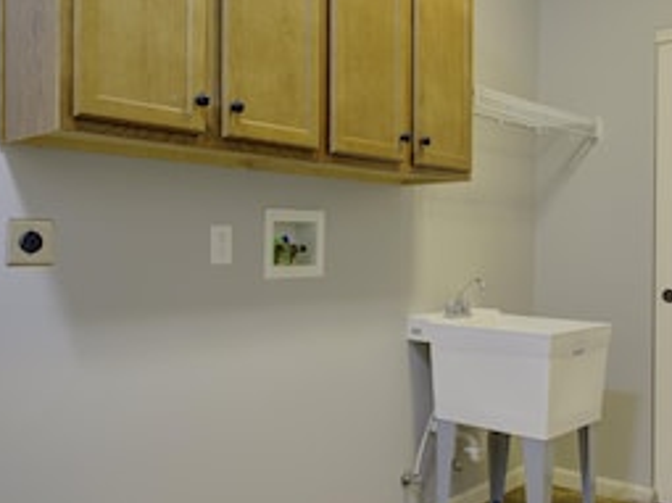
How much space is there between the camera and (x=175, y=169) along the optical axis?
2116 mm

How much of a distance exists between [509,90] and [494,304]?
0.98 m

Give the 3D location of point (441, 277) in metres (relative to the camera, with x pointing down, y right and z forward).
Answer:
(0.11, 0.43, 3.10)

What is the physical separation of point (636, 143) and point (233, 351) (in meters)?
2.10

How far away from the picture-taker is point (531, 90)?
3625 millimetres

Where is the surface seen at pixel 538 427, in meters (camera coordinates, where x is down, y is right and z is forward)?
(0.58, 0.67, 2.51)

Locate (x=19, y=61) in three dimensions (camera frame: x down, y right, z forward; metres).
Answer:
(-0.41, -0.69, 1.67)

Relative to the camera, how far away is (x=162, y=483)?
6.87 feet

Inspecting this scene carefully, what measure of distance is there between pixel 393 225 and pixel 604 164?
1187mm

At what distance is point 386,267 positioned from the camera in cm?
284

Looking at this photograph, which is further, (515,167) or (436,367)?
(515,167)

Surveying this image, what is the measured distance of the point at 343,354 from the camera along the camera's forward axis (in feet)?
8.73

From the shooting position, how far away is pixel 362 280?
2.74 m

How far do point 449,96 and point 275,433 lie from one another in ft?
4.12

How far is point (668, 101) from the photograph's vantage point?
3.24 metres

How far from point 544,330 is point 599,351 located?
337 mm

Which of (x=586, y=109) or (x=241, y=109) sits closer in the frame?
(x=241, y=109)

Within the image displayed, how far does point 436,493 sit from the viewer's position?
2.96 meters

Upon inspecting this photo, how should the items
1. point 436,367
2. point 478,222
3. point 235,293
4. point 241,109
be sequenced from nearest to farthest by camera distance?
point 241,109, point 235,293, point 436,367, point 478,222

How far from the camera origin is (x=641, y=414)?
3323 mm

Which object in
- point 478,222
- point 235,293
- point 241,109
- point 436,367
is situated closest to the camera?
point 241,109

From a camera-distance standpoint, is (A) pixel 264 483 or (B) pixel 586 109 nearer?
(A) pixel 264 483

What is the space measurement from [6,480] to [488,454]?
2030mm
